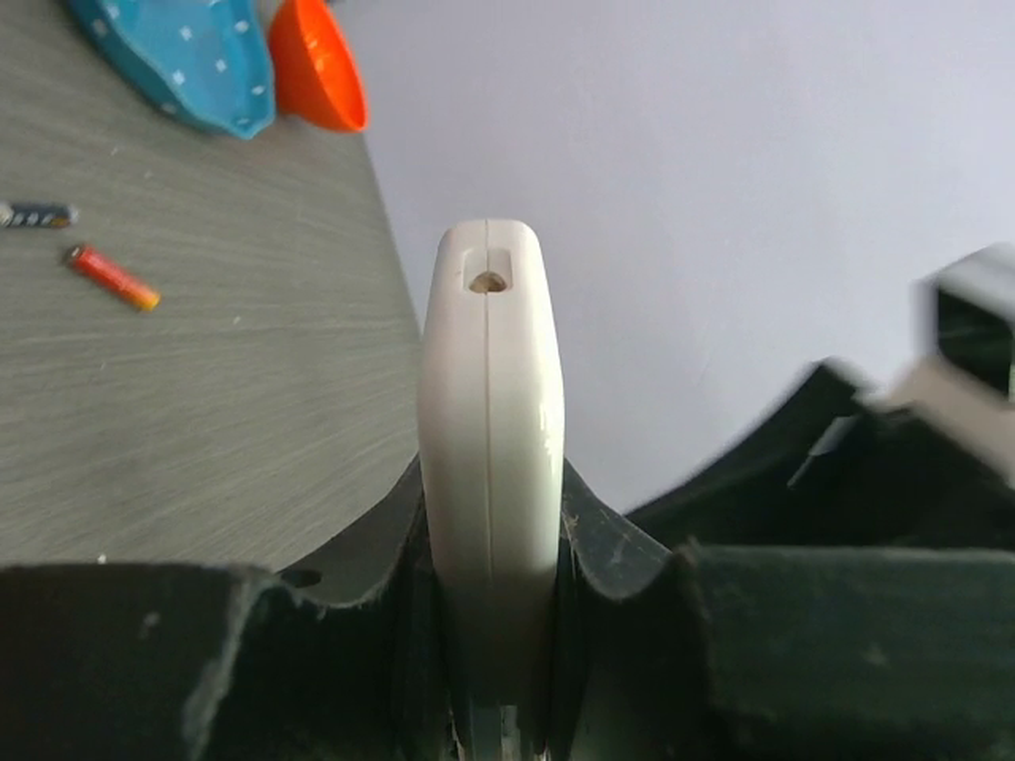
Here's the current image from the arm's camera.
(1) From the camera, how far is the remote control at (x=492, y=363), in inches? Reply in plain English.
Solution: The camera sees the remote control at (x=492, y=363) at a depth of 2.9 inches.
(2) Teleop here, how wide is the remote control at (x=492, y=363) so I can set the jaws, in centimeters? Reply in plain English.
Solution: A gripper closing on the remote control at (x=492, y=363) needs an opening of about 1.7 centimeters.
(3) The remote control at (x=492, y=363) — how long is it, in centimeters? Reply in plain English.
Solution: The true length of the remote control at (x=492, y=363), not its pixel size, is 7.3 centimeters.
